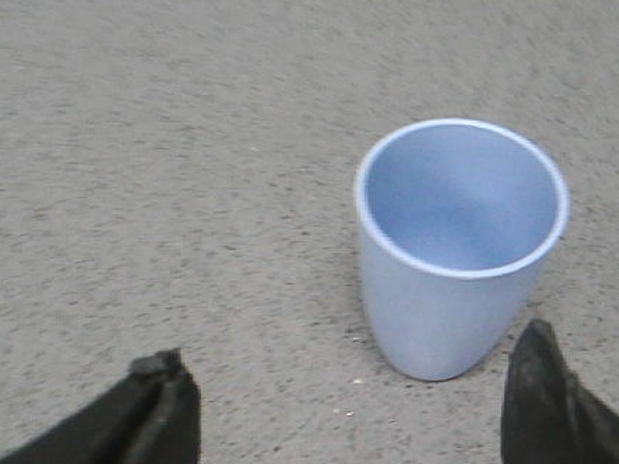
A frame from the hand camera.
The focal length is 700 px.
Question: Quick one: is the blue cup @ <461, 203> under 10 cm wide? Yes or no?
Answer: yes

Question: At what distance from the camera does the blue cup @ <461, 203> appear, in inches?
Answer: 12.4 in

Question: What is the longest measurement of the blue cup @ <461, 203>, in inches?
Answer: 4.4 in

